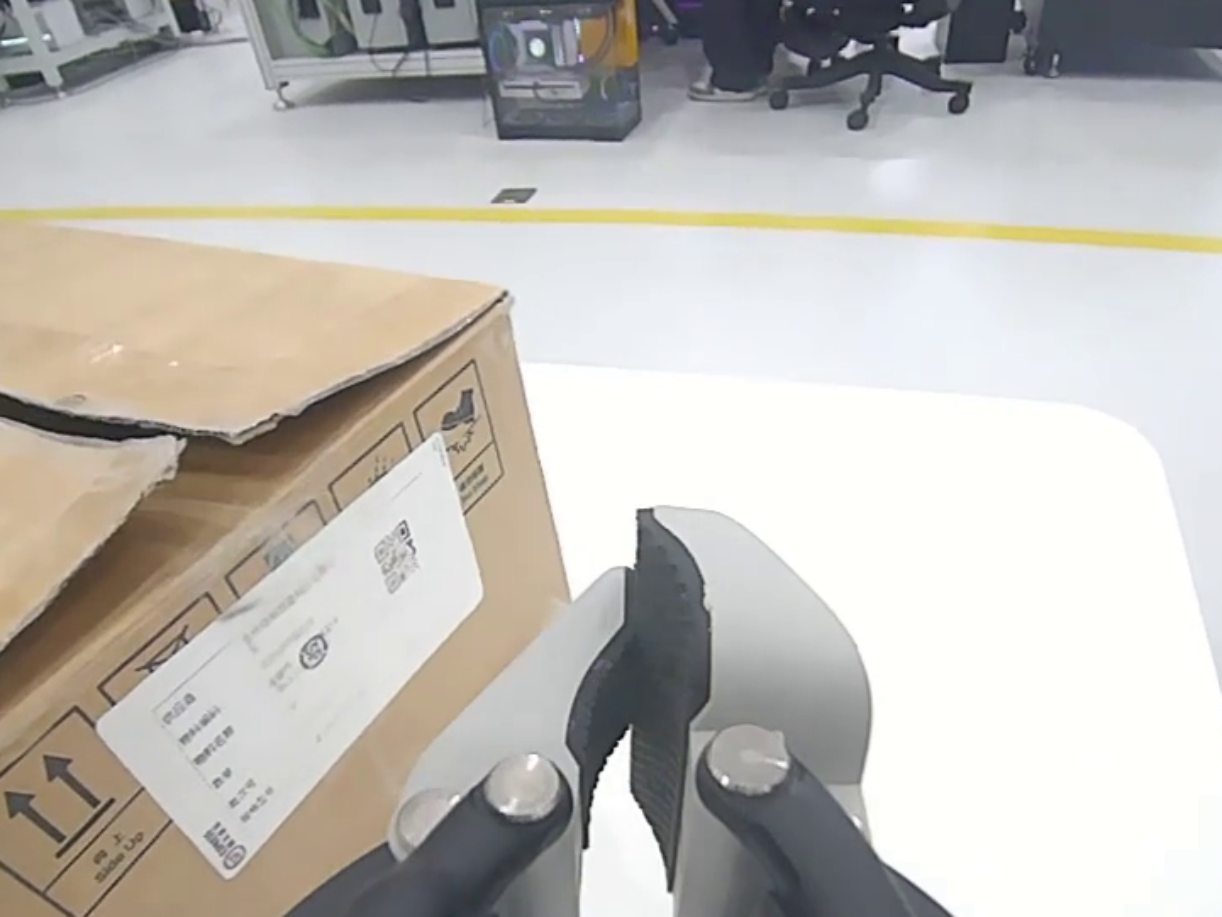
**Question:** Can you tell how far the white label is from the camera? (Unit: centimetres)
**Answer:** 22.9 cm.

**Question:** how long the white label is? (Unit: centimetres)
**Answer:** 12.0 cm.

